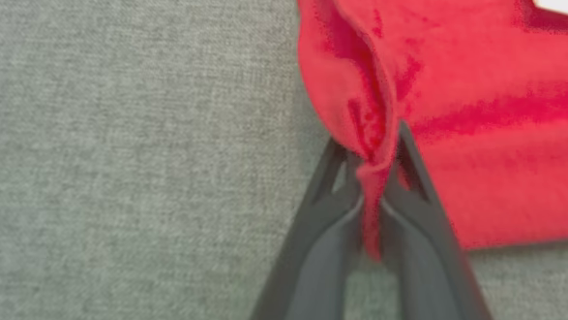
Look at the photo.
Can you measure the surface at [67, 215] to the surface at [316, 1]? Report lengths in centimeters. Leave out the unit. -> 7.9
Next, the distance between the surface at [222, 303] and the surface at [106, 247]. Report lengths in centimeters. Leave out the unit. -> 2.7
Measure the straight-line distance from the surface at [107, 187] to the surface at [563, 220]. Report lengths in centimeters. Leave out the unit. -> 10.5
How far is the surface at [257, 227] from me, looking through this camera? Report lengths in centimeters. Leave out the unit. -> 10.8
